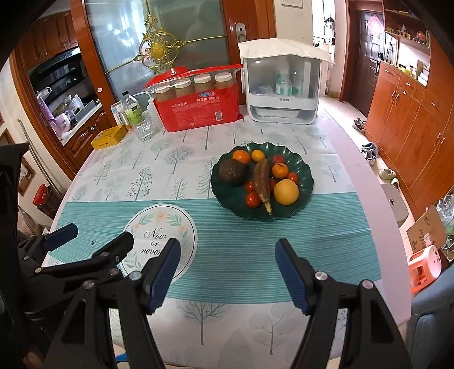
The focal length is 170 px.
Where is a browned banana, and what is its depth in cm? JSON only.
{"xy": [262, 167], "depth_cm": 36.1}
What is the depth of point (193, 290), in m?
0.280
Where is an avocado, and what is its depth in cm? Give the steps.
Pixel: (232, 171)
Opposite edges: (218, 169), (245, 174)
Apparent span = sqrt((245 - 218)**2 + (174 - 169)**2) = 27 px
True span ~ 6.0 cm
Distance = focal length * true span / apparent span = 170 * 6.0 / 27 = 37.8 cm
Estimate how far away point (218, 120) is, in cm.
58.4
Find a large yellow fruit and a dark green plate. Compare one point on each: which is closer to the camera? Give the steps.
Large yellow fruit: at (286, 190), depth ~ 33.1 cm
Dark green plate: at (229, 196), depth ~ 38.5 cm
Comparison: 33.1 < 38.5
Closer: large yellow fruit
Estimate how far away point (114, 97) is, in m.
0.637
